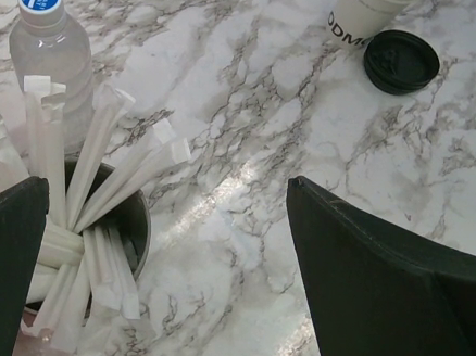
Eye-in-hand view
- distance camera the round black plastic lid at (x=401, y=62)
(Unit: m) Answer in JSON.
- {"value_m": 0.568}
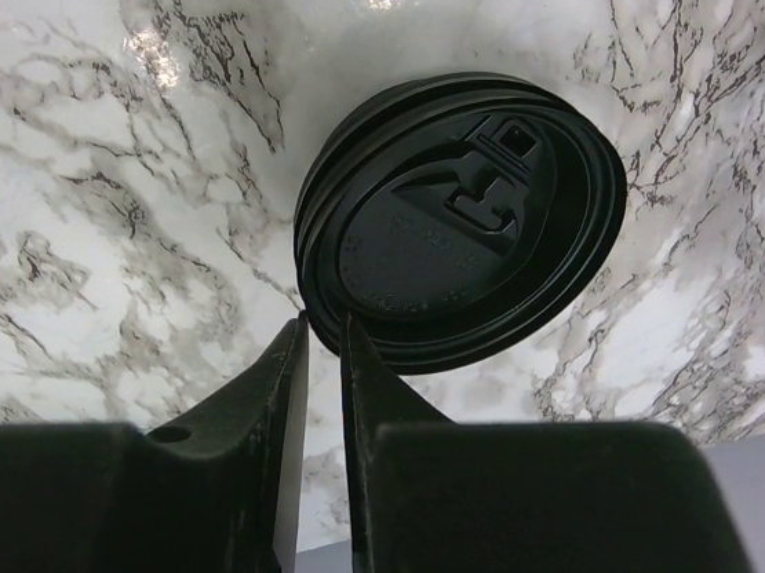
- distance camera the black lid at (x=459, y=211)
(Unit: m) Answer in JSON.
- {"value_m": 0.158}
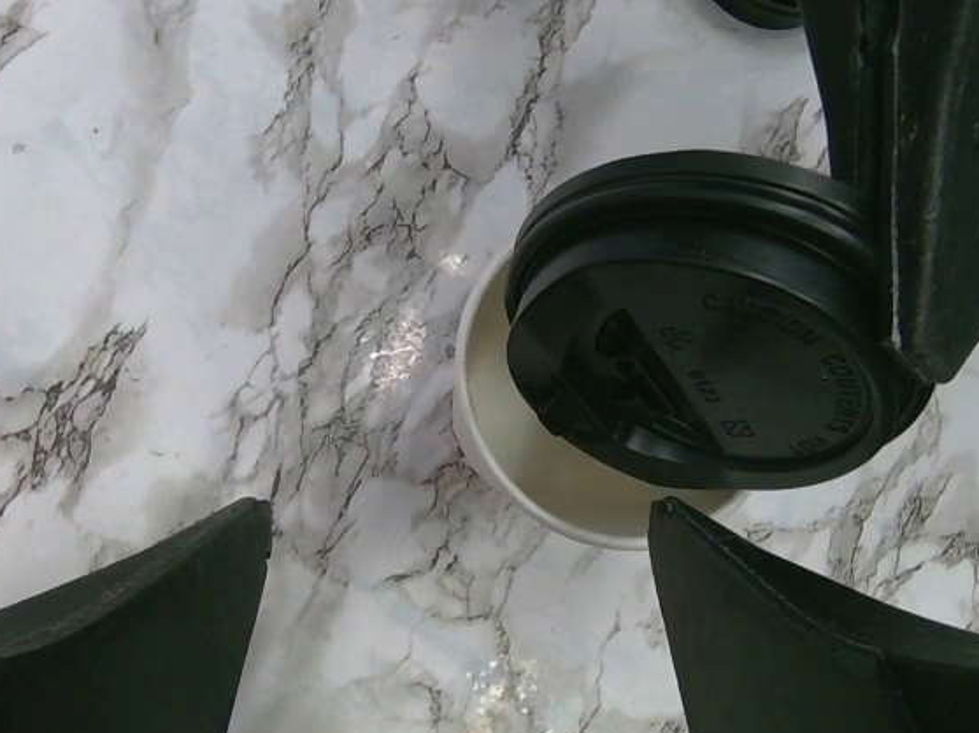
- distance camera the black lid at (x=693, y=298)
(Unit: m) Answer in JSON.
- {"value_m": 0.117}
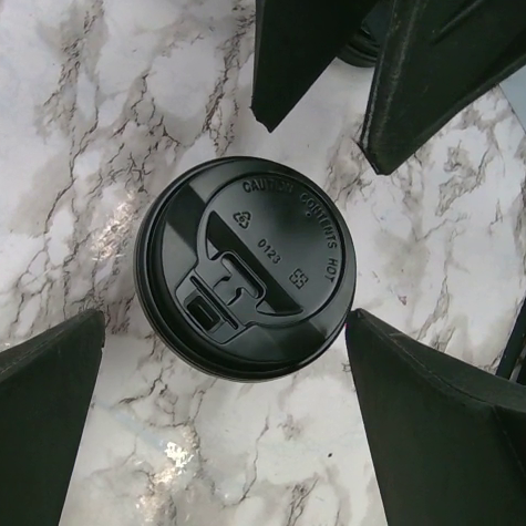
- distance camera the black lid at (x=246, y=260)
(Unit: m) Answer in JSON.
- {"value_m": 0.160}
